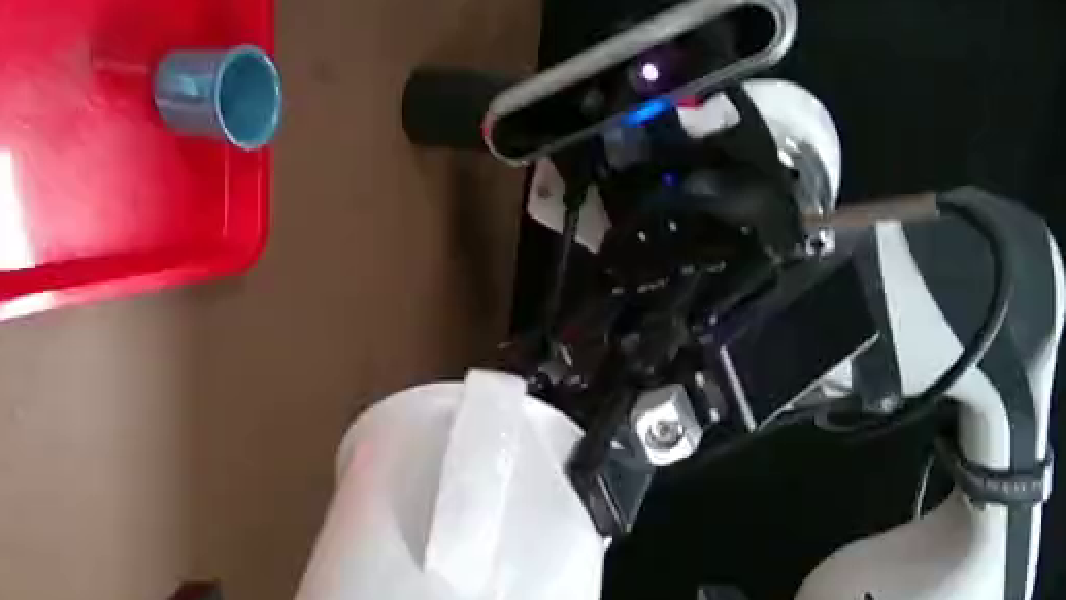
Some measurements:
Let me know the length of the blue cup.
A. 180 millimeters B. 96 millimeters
B. 96 millimeters
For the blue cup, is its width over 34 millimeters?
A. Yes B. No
A. Yes
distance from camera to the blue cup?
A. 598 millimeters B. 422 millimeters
A. 598 millimeters
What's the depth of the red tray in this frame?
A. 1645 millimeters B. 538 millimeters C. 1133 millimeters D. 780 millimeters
B. 538 millimeters
